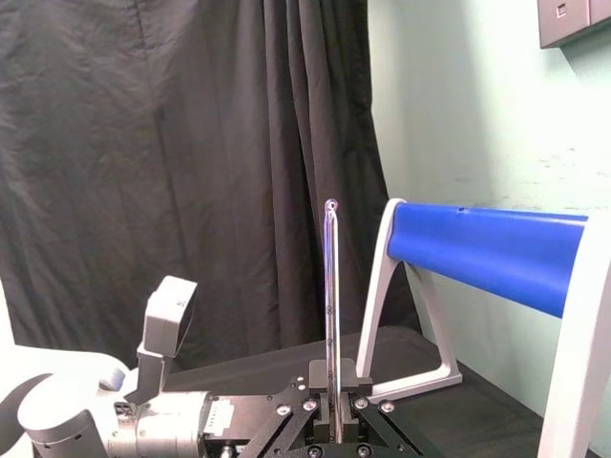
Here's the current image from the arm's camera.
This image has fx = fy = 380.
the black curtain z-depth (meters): 1.148
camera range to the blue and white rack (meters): 0.252
